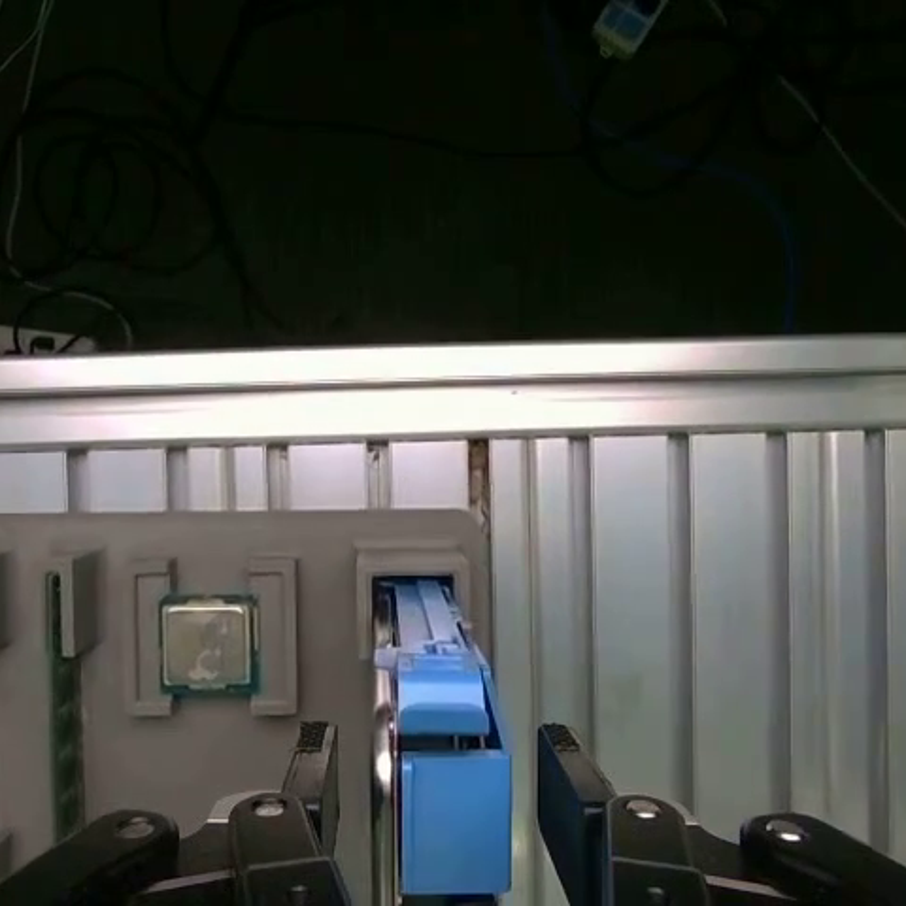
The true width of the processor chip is 35 mm.
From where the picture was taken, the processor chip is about 277 mm away.
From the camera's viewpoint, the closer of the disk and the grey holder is the disk.
